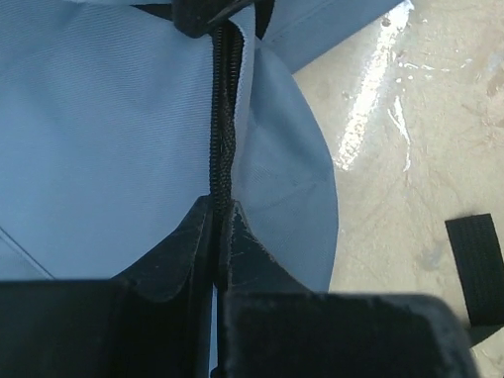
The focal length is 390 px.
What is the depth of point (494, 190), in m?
0.247
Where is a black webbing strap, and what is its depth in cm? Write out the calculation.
Pixel: (475, 246)
Edge pixels: (469, 217), (493, 332)
Size in pixels = √((493 − 469)² + (332 − 217)²) = 117 px
True size ≈ 7.4 cm
Distance = focal length × true size ÷ size in pixels = 390 × 7.4 ÷ 117 = 24.7 cm
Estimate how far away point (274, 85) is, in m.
0.215
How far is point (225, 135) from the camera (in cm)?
14.3
